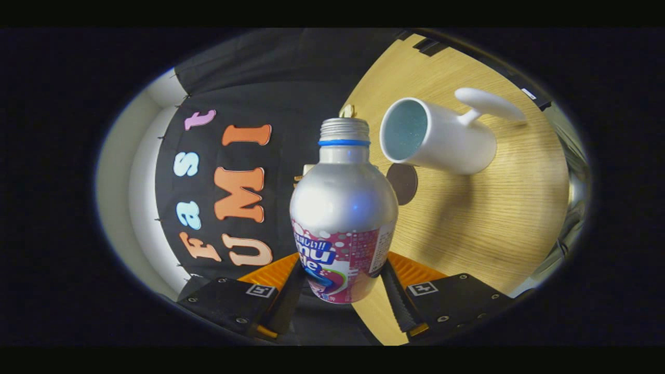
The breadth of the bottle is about 6 cm.
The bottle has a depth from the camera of 8 cm.
